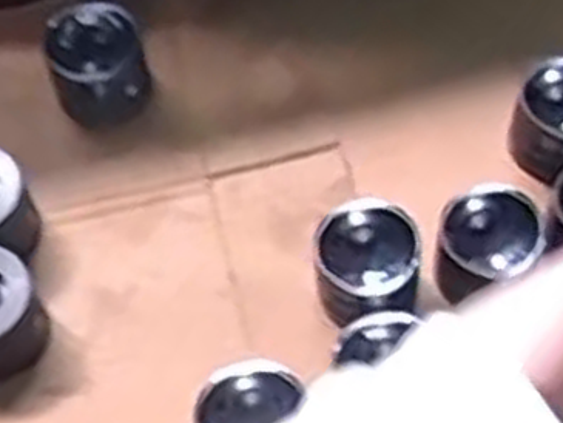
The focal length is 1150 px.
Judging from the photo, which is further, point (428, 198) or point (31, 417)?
point (428, 198)

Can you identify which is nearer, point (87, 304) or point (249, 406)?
point (249, 406)

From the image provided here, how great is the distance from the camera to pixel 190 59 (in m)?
1.079

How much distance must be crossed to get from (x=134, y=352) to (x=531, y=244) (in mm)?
336

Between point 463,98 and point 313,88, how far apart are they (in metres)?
0.144

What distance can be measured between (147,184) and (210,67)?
133mm

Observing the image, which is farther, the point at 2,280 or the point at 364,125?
the point at 364,125

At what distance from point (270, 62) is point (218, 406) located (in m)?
0.364

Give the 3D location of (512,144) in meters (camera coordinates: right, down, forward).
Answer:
(0.203, -0.059, 0.996)

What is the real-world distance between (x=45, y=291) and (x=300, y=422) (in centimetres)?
69.4

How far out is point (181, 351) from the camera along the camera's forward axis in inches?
37.45

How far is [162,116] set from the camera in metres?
1.070

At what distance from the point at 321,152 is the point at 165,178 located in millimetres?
140

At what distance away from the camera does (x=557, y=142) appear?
96.2 centimetres

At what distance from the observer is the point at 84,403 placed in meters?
0.925

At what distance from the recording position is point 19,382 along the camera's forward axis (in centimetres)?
92.6

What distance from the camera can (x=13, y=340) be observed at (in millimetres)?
926

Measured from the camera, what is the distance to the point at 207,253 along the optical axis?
0.990 m

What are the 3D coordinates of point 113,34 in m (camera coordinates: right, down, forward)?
(-0.147, -0.155, 1.023)

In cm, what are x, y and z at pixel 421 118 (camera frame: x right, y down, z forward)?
(12.6, -8.4, 102.3)

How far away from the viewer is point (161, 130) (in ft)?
3.512
